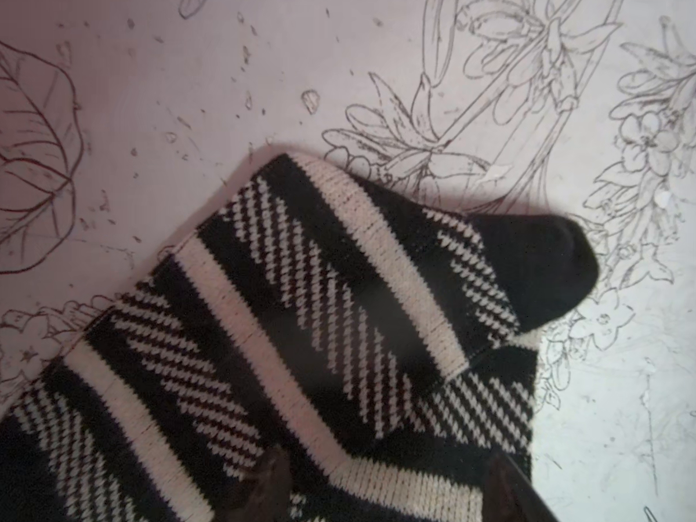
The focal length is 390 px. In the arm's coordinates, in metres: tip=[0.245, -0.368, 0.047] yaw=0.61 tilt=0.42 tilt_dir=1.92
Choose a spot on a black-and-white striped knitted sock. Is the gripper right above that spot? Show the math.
Black-and-white striped knitted sock: pixel (271, 330)
Spot straight below the gripper: (383, 443)
Gap right in the image ≈ -0.030 m
Gap up in the image ≈ 0.028 m
Image right, in the arm's axes = (cos(yaw), sin(yaw)) = (cos(0.61), sin(0.61)) = (0.820, 0.573)
Image up, in the arm's axes = (-sin(yaw), cos(yaw)) = (-0.573, 0.820)
Move = gap right × image right + gap up × image up = -0.030 × (0.820, 0.573) + 0.028 × (-0.573, 0.820) = (-0.041, 0.006) m
Target = tip + move = (0.245, -0.368) + (-0.041, 0.006) = (0.204, -0.362) m
Distance to move = √((-0.041)² + 0.006²) = 0.041 m
Lined up (within 0.02 m)? 0.041 ≥ 0.02, so no
